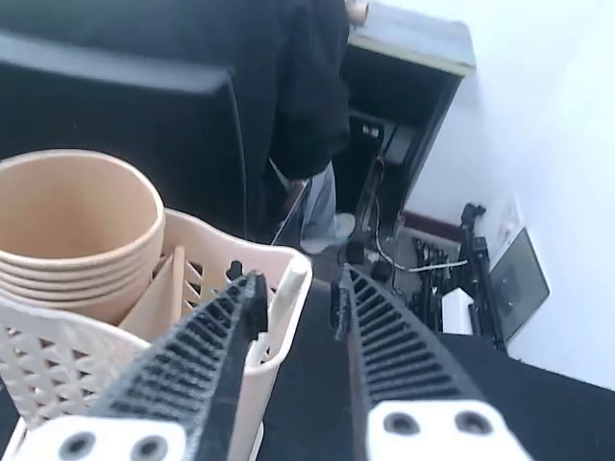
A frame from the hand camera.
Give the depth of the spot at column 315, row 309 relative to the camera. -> approx. 40.7 cm
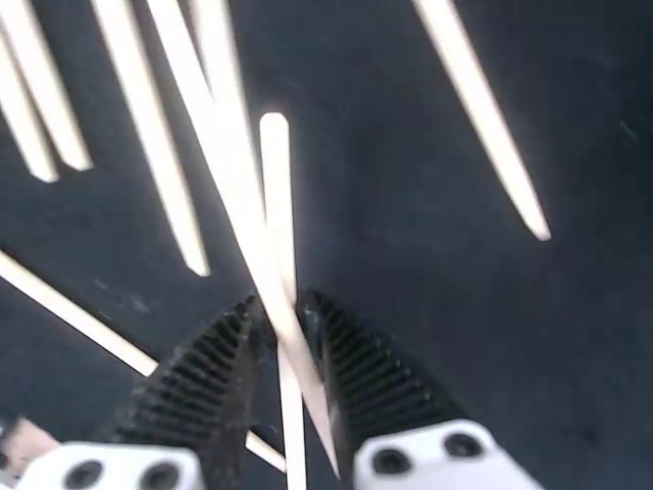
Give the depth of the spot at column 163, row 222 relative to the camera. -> approx. 15.1 cm
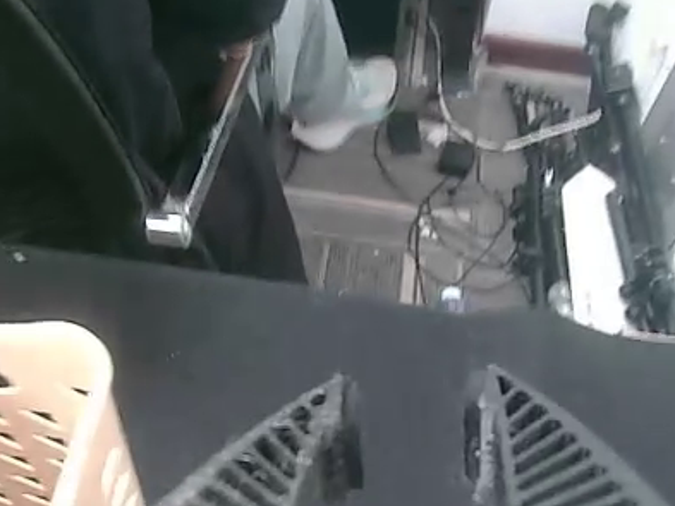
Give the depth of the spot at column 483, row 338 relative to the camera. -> approx. 41.2 cm
